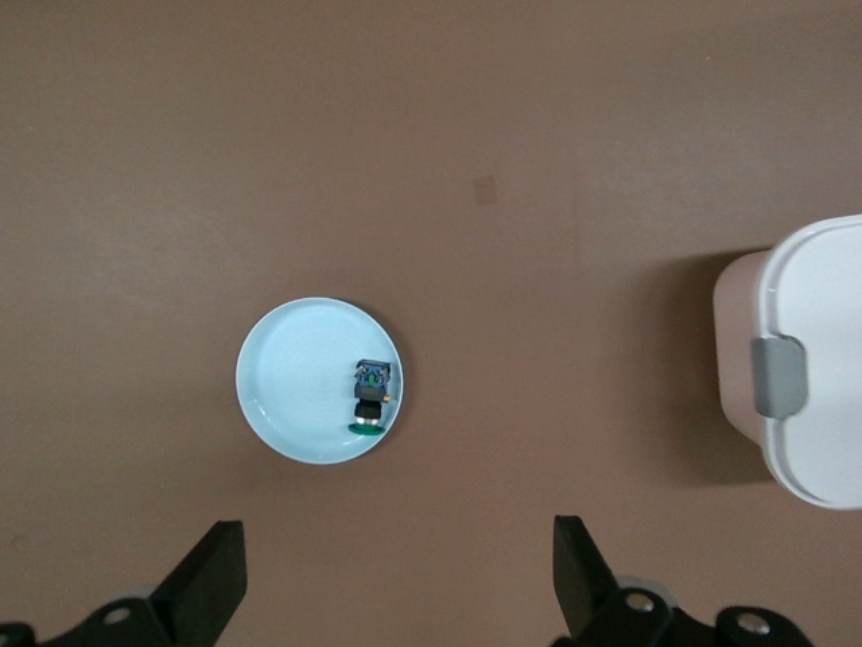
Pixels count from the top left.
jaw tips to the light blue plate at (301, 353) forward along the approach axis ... 42.0 cm
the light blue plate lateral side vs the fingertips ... left
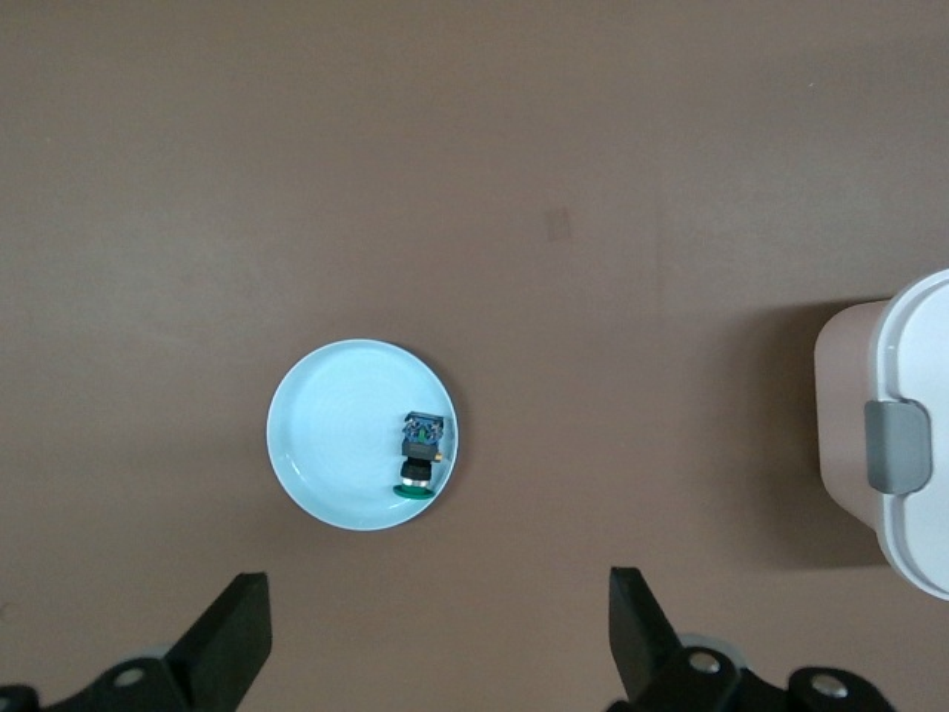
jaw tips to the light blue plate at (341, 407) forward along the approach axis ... 39.8 cm
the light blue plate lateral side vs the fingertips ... left
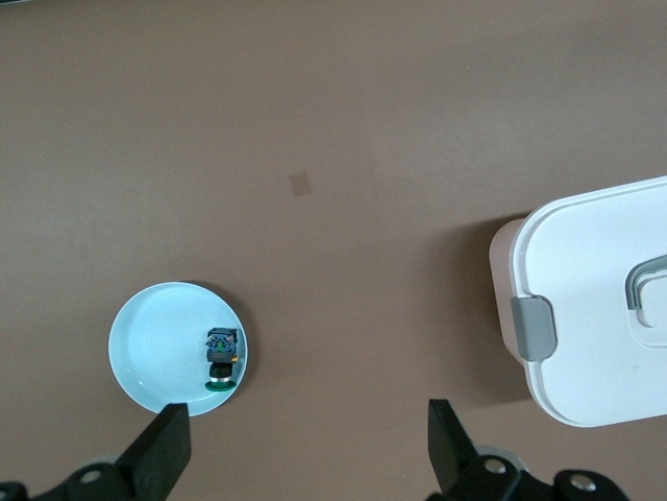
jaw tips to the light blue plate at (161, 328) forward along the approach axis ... 37.8 cm
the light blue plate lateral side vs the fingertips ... left
